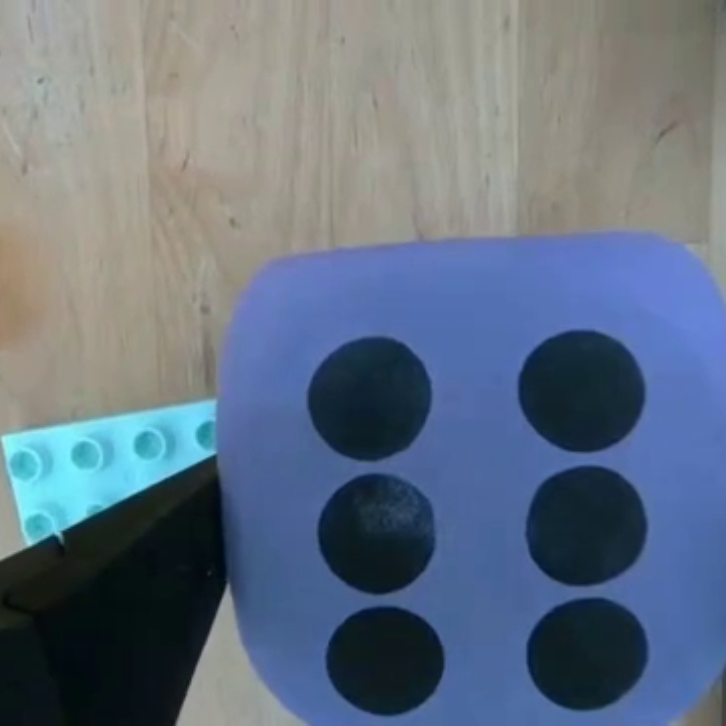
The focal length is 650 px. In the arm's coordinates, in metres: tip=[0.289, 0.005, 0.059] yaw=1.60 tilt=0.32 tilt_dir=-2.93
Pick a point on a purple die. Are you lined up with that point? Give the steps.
Purple die: at (485, 529)
Where the gripper would land: (474, 477)
Error right in the picture ≈ 0.001 m
Error up in the picture ≈ -0.003 m
Picture right, in the arm's axes = (cos(yaw), sin(yaw)) = (cos(1.60), sin(1.60)) = (-0.029, 1.000)
Picture up, in the arm's axes = (-sin(yaw), cos(yaw)) = (-1.000, -0.029)
Move = error right × picture right + error up × picture up = 0.001 × (-0.029, 1.000) + (-0.003) × (-1.000, -0.029) = (0.003, 0.001) m
New position = tip + move = (0.289, 0.005) + (0.003, 0.001) = (0.292, 0.006) m
Length of the move = √(0.003² + 0.001²) = 0.003 m
Lined up (within 0.02 m)? 0.003 < 0.02, so yes
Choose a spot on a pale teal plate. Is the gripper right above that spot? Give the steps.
Pale teal plate: at (109, 468)
Where the gripper would land: (474, 477)
Error right in the picture ≈ -0.088 m
Error up in the picture ≈ -0.010 m
Picture right, in the arm's axes = (cos(yaw), sin(yaw)) = (cos(1.60), sin(1.60)) = (-0.029, 1.000)
Picture up, in the arm's axes = (-sin(yaw), cos(yaw)) = (-1.000, -0.029)
Move = error right × picture right + error up × picture up = -0.088 × (-0.029, 1.000) + (-0.010) × (-1.000, -0.029) = (0.013, -0.088) m
New position = tip + move = (0.289, 0.005) + (0.013, -0.088) = (0.302, -0.083) m
Length of the move = √(0.013² + (-0.088)²) = 0.089 m
Lined up (within 0.02 m)? 0.089 ≥ 0.02, so no
